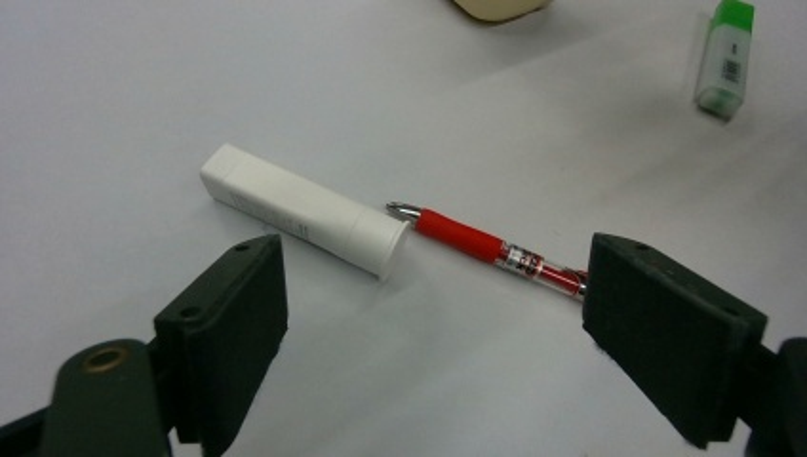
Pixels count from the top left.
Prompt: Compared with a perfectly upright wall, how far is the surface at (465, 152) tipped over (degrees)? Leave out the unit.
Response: 90

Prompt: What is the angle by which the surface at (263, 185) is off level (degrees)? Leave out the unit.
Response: 5

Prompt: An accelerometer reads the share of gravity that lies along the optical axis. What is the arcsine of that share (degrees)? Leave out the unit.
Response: 59

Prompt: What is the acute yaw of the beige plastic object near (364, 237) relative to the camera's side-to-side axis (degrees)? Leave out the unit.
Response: 26

